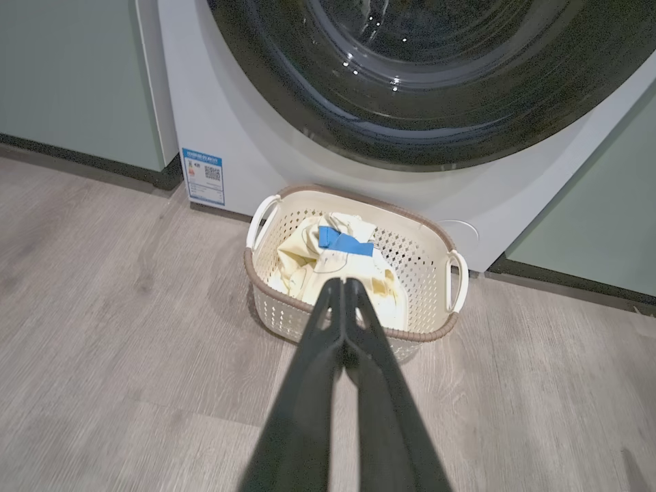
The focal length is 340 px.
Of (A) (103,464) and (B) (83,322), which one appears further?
(B) (83,322)

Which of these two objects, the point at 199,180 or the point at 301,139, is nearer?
the point at 301,139

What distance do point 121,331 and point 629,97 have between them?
74.7cm

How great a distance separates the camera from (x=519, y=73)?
0.355m

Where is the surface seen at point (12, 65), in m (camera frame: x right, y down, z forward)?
(-0.469, -0.269, 0.483)

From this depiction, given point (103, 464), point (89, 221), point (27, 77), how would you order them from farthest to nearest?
point (89, 221) → point (27, 77) → point (103, 464)

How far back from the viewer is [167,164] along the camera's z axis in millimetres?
605

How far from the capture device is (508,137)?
0.390m

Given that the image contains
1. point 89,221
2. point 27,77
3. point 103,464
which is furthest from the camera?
point 89,221

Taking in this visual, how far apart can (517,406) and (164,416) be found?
0.519 m

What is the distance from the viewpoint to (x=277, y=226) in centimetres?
53.5

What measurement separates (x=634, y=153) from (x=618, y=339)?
44.1 cm

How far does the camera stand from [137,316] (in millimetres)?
524

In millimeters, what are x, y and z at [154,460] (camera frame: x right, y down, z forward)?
(-205, 255, 399)

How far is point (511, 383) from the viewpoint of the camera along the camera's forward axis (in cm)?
54.0

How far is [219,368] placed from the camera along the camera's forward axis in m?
0.483

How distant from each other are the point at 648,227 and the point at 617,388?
0.300 metres

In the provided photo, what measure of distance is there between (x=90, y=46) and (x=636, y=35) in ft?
2.119

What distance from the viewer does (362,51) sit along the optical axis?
406 millimetres

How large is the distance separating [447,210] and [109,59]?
1.797 feet

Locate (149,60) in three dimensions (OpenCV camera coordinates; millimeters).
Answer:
(-245, -255, 454)

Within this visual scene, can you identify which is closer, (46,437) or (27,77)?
(46,437)

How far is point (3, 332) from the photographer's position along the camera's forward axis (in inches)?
19.05
